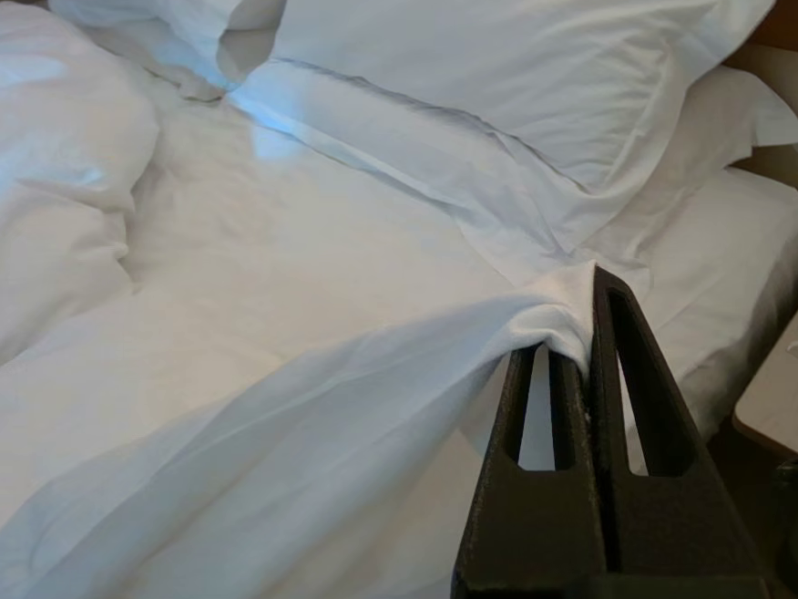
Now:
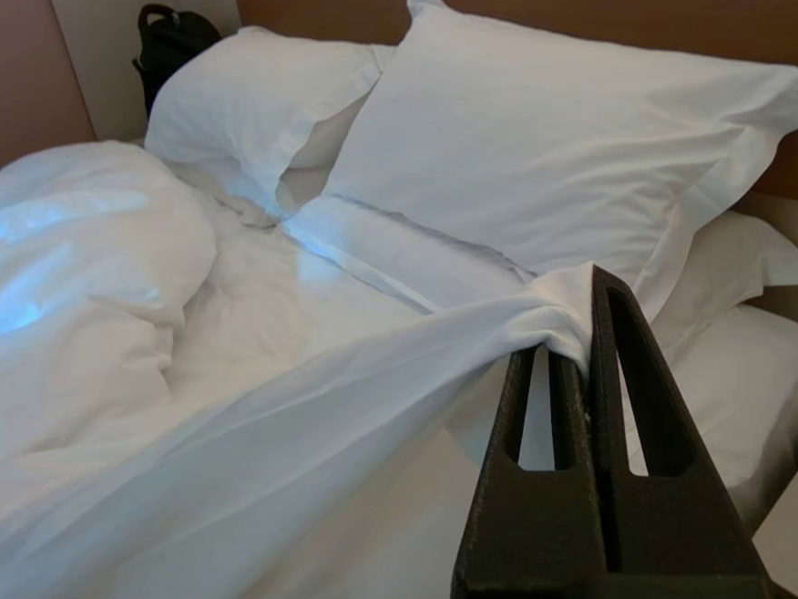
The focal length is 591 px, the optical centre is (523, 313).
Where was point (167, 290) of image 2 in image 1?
[109, 172]
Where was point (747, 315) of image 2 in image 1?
[735, 178]
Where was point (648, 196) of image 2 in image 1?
[640, 46]
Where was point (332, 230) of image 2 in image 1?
[286, 99]
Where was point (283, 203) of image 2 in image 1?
[227, 71]
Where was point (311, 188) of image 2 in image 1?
[256, 52]
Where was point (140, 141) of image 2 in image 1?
[43, 3]
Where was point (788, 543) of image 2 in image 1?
[776, 399]
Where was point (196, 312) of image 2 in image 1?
[146, 195]
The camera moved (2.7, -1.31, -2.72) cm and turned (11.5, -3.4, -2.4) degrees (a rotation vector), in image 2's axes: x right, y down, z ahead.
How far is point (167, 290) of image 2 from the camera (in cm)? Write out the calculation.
Match in image 1: (109, 172)
Lens distortion: small
With the camera's turn undone = (109, 172) rotated by (-11.5, 3.4, 2.4) degrees = (173, 281)
Parallax in y = 281 - 290 = -9 px, too small to triangulate
Depth by eye ≈ 84.5 cm
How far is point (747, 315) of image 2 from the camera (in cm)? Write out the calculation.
Match in image 1: (735, 178)
Lens distortion: small
With the camera's turn undone = (735, 178) rotated by (-11.5, 3.4, 2.4) degrees = (773, 307)
Parallax in x = 773 - 747 = 26 px
Pixels from centre = 773 - 523 = 250 px
Depth = (focal length * move right - pixels from centre * move ahead) / parallax = (591 * 2.7 - 250 * (-2.72)) / 26 = (1595.7 - (-680)) / 26 = 2275.7 / 26 = 87.5 cm
